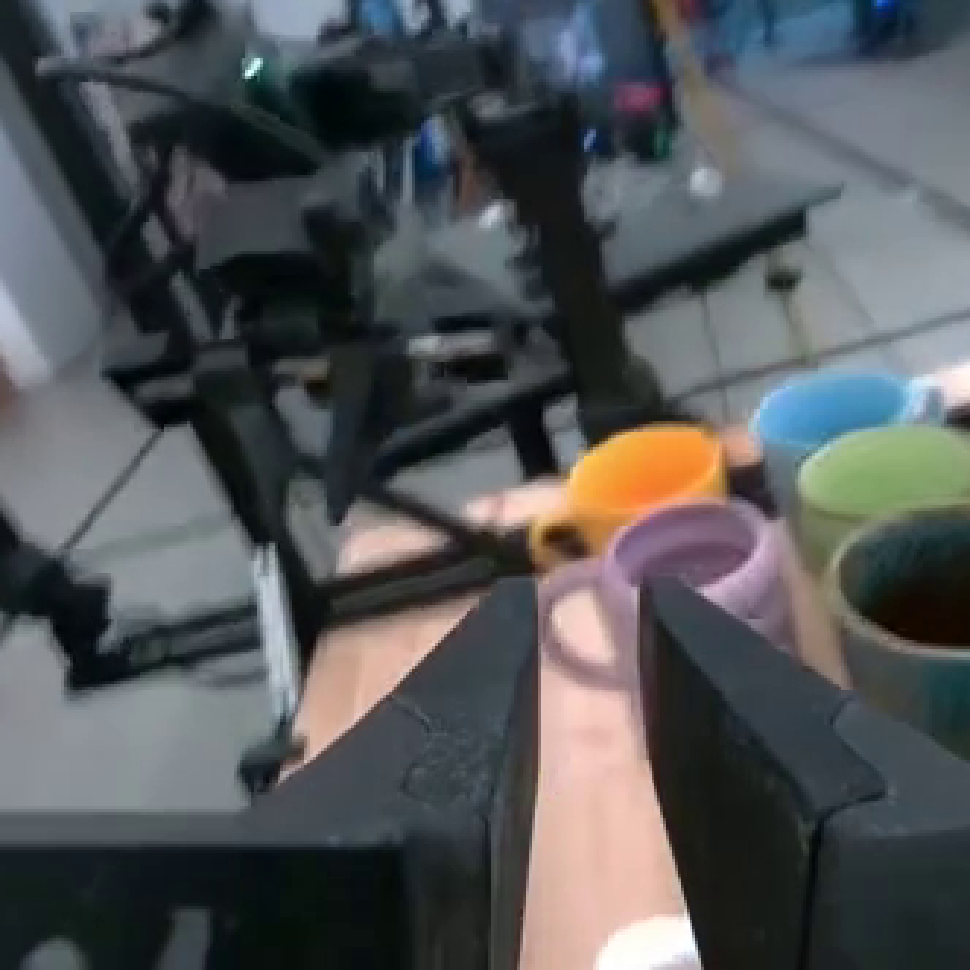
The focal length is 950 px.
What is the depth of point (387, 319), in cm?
42.3
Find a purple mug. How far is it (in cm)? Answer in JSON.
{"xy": [705, 541], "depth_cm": 46.9}
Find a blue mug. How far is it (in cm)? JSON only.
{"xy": [822, 404], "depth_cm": 55.3}
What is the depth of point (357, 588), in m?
0.964
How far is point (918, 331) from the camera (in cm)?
290.4
